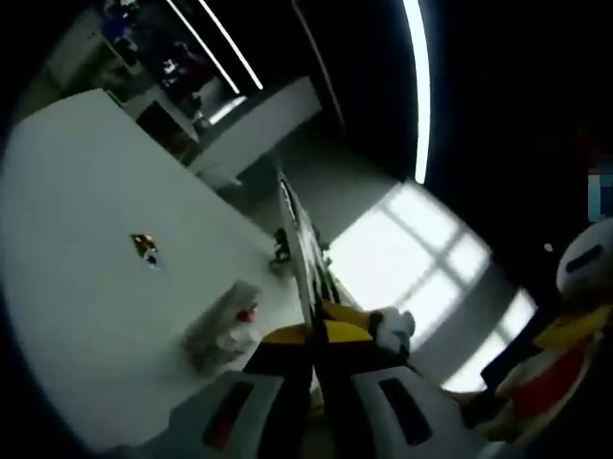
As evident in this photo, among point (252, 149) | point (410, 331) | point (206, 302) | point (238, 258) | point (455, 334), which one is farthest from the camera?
point (252, 149)

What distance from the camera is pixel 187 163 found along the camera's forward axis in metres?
2.46

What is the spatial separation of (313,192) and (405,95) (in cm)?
202.3

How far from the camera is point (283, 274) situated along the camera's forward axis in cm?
113.3

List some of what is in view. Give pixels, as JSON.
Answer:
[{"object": "bench", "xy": [86, 249]}]

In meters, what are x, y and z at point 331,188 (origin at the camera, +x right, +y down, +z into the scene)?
(0.321, -0.623, 3.112)

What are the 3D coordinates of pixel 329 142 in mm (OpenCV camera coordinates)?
(332, -1618, 3541)

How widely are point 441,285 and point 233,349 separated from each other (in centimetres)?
252.7

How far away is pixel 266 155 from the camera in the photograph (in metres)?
3.79

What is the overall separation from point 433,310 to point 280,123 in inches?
132.46

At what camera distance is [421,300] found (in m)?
2.07

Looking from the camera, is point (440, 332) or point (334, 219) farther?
point (334, 219)

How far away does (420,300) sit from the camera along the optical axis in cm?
208.3

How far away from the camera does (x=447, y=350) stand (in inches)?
66.12

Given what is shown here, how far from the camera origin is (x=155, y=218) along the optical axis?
447 millimetres

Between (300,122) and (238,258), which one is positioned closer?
(238,258)

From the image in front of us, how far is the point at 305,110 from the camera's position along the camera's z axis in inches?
114.53

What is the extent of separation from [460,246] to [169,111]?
397.5 cm
